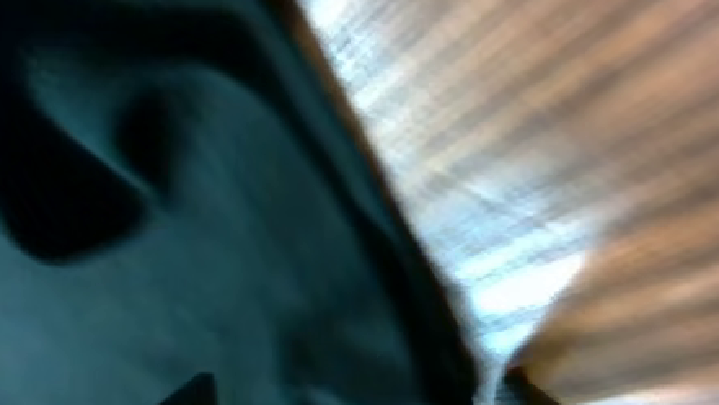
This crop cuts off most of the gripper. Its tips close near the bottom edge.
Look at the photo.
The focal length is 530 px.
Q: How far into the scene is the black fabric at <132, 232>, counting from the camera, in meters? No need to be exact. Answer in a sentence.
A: The black fabric at <132, 232> appears at a camera distance of 0.10 m.
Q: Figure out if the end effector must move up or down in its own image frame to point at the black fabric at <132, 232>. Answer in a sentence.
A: Judging by the wrist camera, the tool tip reaches alignment with the black fabric at <132, 232> by moving up.
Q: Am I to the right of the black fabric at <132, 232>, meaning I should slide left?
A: yes
